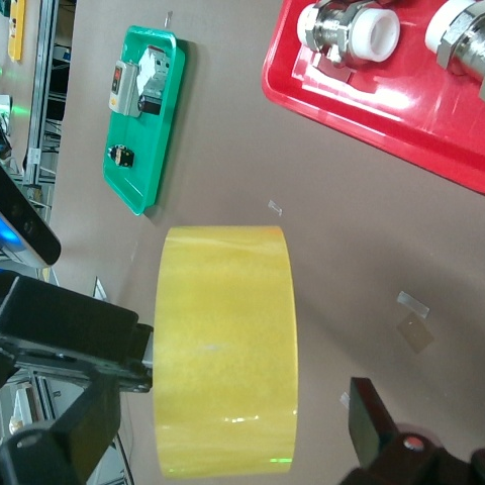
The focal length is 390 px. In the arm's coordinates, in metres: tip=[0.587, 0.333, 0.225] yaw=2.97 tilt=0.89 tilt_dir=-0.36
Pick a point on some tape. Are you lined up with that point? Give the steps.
Tape: pixel (224, 317)
Going straight down, the gripper lands at: (238, 386)
Gap right in the picture: about 0.004 m
Gap up in the picture: about 0.030 m
Picture right, in the arm's axes = (cos(yaw), sin(yaw)) = (cos(2.97), sin(2.97)) = (-0.985, 0.171)
Picture up, in the arm's axes = (-sin(yaw), cos(yaw)) = (-0.171, -0.985)
Move = gap right * picture right + gap up * picture up = 0.004 * (-0.985, 0.171) + 0.030 * (-0.171, -0.985) = (-0.009, -0.029) m
New position = tip + move = (0.587, 0.333) + (-0.009, -0.029) = (0.578, 0.304) m
Distance to move = sqrt((-0.009)^2 + (-0.029)^2) = 0.030 m
Lined up (within 0.02 m)? 0.030 >= 0.02, so no
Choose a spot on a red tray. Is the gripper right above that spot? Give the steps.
Red tray: pixel (421, 113)
Going straight down, the gripper lands at: (238, 386)
Gap right in the picture: about -0.031 m, ignoring height (the point only appears right of the landing spot because of the viewpoint)
Gap up in the picture: about 0.175 m
Picture right, in the arm's axes = (cos(yaw), sin(yaw)) = (cos(2.97), sin(2.97)) = (-0.985, 0.171)
Picture up, in the arm's axes = (-sin(yaw), cos(yaw)) = (-0.171, -0.985)
Move = gap right * picture right + gap up * picture up = -0.031 * (-0.985, 0.171) + 0.175 * (-0.171, -0.985) = (0.001, -0.178) m
New position = tip + move = (0.587, 0.333) + (0.001, -0.178) = (0.588, 0.155) m
Distance to move = sqrt(0.001^2 + (-0.178)^2) = 0.178 m
Lined up (within 0.02 m)? 0.178 >= 0.02, so no
